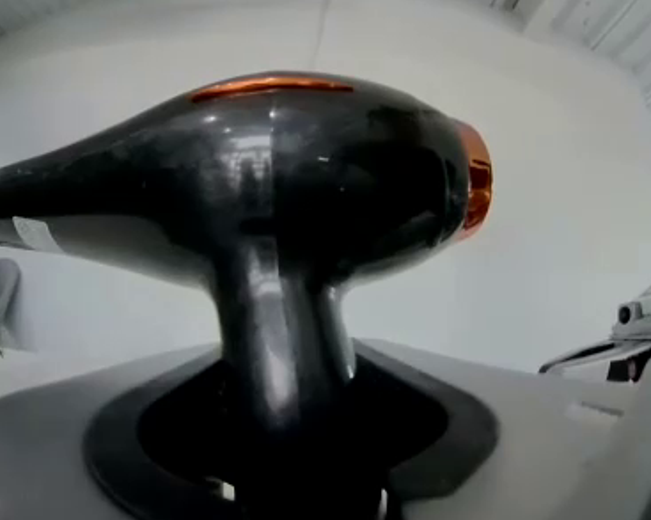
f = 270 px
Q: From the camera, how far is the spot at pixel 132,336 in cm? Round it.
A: The depth is 78 centimeters.
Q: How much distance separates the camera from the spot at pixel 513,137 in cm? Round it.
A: 84 centimeters, roughly.
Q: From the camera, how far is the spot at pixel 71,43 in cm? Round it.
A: 86 centimeters, roughly.
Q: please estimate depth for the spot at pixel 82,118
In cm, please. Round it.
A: That's 82 centimeters.
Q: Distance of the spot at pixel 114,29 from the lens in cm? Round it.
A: About 86 centimeters.
